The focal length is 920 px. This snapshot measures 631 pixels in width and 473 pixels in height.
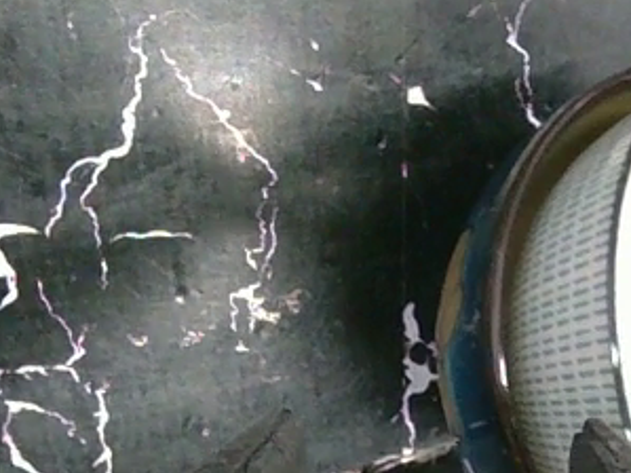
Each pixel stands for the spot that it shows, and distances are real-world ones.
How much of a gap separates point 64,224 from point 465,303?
8.5 centimetres

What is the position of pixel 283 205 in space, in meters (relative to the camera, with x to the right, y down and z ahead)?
(-0.006, -0.007, 0.213)

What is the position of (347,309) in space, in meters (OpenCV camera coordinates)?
(0.009, 0.018, 0.227)

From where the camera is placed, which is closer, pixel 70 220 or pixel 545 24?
pixel 70 220

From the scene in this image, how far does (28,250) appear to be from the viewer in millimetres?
196

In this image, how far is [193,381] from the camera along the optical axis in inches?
8.55

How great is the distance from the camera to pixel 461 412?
0.566 feet

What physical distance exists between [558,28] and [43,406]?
150 mm

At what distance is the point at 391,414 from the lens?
0.241m

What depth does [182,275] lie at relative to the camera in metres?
0.209

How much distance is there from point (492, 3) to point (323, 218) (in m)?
0.064

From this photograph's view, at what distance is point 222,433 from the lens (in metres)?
0.224

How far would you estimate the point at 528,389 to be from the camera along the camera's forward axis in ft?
0.528

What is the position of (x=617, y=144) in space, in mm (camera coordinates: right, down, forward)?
(56, -17, 165)

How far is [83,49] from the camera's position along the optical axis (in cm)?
18.9

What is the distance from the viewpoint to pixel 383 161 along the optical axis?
0.219m

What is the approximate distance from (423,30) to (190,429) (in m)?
0.108

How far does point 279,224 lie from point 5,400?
2.75 inches

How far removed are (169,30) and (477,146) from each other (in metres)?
0.079
